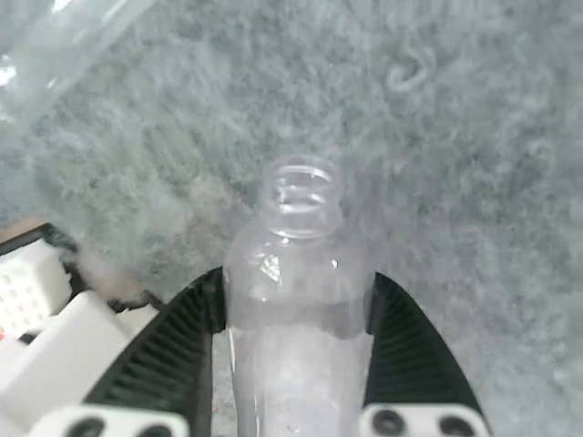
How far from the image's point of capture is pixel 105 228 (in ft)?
0.582

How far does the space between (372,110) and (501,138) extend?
0.135 ft

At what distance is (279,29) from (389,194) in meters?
0.064

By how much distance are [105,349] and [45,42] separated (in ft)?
0.433

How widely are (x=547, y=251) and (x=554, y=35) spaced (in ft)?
0.240

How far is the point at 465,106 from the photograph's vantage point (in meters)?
0.126

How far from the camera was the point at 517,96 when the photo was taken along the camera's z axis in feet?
0.400

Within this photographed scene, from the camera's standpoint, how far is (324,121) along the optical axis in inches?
5.32

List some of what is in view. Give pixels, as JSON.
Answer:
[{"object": "clear bottle", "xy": [296, 274]}]

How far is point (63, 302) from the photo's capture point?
20.2cm

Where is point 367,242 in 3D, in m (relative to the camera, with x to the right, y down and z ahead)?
(0.025, 0.009, 0.150)

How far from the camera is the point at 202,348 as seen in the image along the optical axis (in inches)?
3.98

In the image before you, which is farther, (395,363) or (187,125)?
(187,125)

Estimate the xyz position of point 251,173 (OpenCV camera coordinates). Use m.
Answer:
(-0.017, -0.017, 0.149)

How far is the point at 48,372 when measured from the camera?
6.89 inches

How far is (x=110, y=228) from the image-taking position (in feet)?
0.581

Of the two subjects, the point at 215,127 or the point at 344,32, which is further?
the point at 215,127

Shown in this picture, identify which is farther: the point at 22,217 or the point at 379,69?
the point at 22,217
